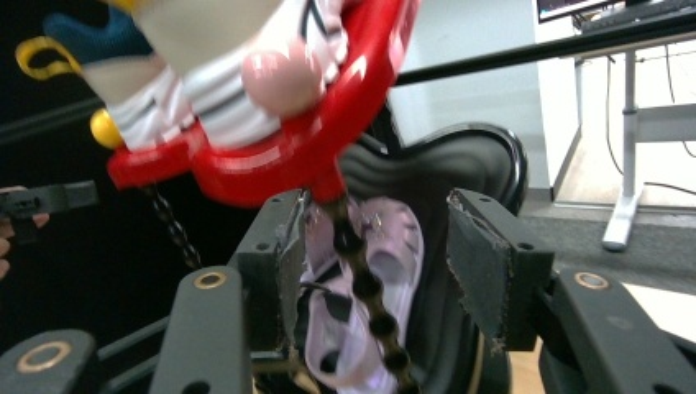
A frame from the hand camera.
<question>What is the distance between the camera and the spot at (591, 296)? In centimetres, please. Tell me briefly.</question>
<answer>Looks like 6.2 centimetres.</answer>
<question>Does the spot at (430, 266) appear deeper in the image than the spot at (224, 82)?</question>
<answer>Yes</answer>
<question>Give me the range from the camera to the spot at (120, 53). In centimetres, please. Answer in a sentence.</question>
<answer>The camera is 24.3 centimetres from the spot at (120, 53).</answer>
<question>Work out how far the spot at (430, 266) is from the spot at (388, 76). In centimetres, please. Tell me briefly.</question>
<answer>Straight line: 19.9 centimetres.</answer>
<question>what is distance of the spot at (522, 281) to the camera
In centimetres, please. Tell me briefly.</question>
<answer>7.2 centimetres or so.</answer>
